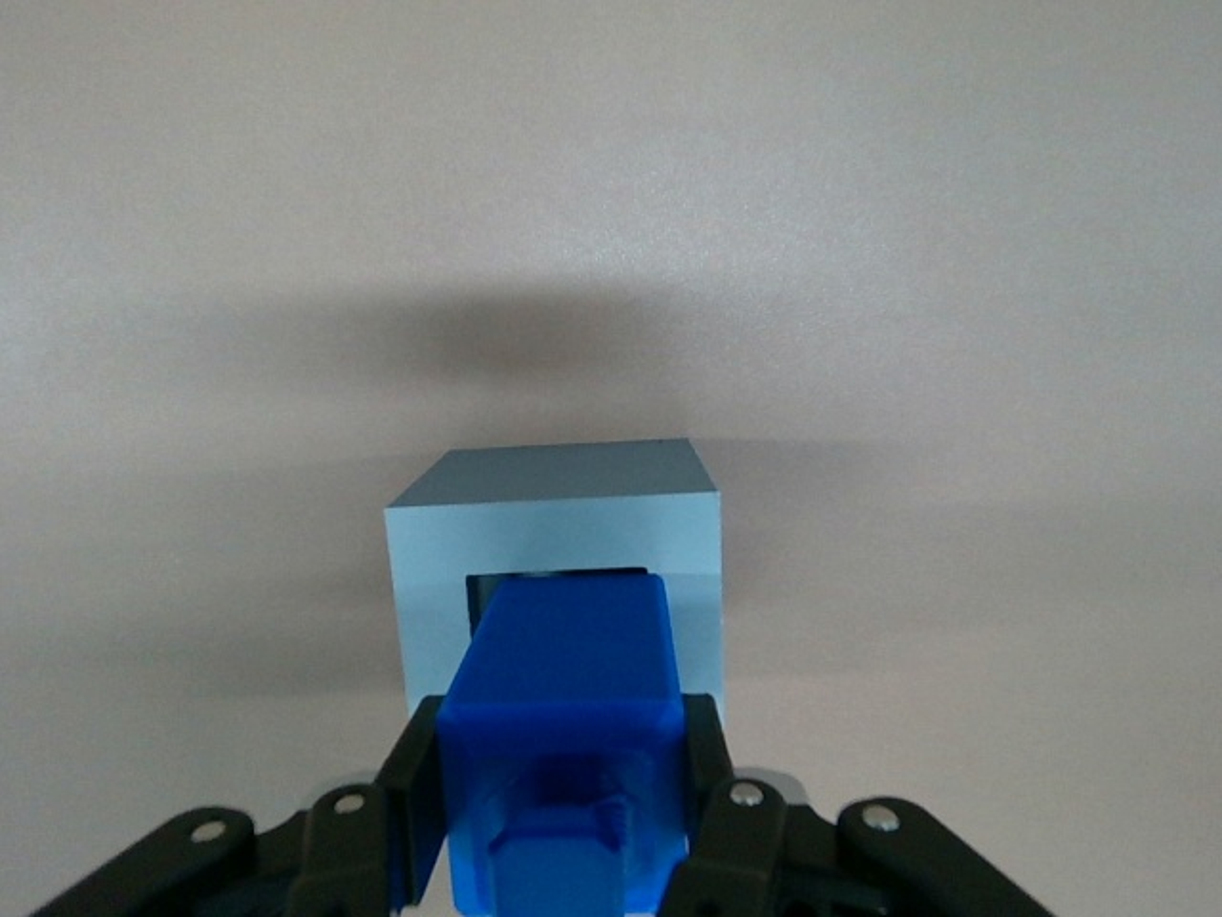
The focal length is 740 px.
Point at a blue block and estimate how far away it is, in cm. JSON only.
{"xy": [564, 719], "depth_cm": 12.9}
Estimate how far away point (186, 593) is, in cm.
28.4
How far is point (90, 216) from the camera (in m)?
0.258
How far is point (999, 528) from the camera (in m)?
0.284
